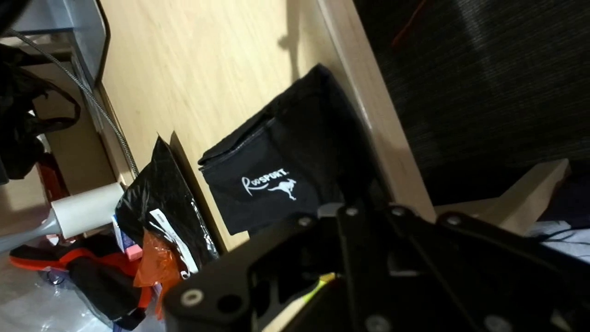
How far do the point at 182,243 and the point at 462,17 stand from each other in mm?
821

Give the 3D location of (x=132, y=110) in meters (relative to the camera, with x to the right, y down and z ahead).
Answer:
(-0.242, -0.082, 0.498)

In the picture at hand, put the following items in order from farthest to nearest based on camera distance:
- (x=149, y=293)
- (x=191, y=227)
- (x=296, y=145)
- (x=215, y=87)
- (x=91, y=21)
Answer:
1. (x=149, y=293)
2. (x=91, y=21)
3. (x=191, y=227)
4. (x=215, y=87)
5. (x=296, y=145)

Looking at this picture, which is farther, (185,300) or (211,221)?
(211,221)

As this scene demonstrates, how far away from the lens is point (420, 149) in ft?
3.355

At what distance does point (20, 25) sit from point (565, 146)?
105.8cm

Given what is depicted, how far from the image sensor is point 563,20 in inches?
27.10

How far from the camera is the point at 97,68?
0.548 m

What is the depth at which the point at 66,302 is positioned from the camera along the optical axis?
2.252 feet

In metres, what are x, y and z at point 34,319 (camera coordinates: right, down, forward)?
(-0.505, 0.295, 0.652)

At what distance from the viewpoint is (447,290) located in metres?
0.082

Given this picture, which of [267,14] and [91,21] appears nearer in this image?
[267,14]

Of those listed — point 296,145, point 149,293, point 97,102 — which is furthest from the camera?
point 149,293

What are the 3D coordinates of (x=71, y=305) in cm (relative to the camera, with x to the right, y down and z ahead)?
(-46.1, 28.3, 69.1)

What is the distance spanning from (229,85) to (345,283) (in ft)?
0.700

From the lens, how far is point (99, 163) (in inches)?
25.05

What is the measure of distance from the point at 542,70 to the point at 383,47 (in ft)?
1.369

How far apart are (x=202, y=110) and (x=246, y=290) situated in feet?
0.831

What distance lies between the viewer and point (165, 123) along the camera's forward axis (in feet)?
1.326

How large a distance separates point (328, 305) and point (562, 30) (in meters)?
0.869

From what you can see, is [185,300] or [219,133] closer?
[185,300]

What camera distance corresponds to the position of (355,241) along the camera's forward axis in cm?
10.3

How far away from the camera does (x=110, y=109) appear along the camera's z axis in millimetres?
599
